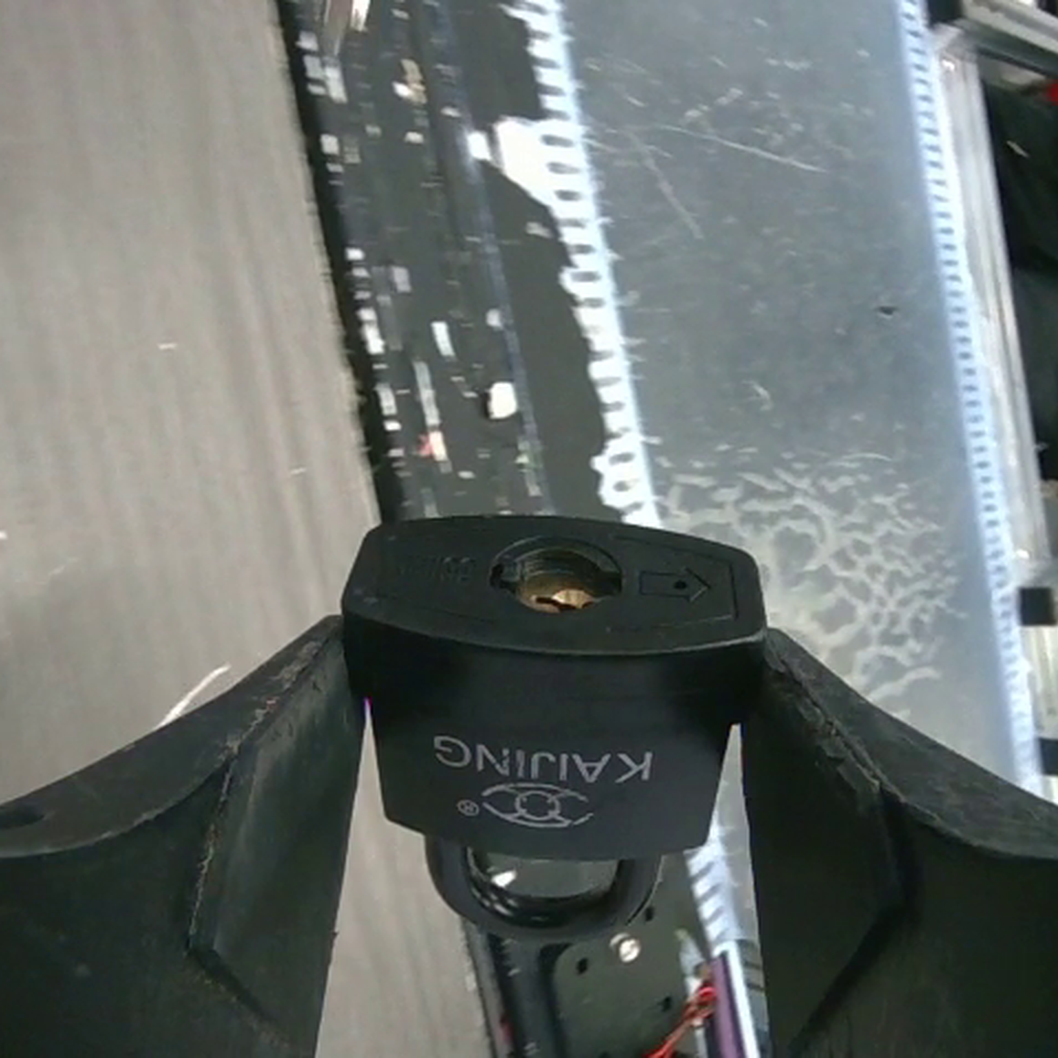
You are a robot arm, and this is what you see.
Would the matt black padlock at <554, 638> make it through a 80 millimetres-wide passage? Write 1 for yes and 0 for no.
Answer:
1
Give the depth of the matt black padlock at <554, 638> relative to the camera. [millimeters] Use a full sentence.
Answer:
The camera sees the matt black padlock at <554, 638> at a depth of 120 millimetres.
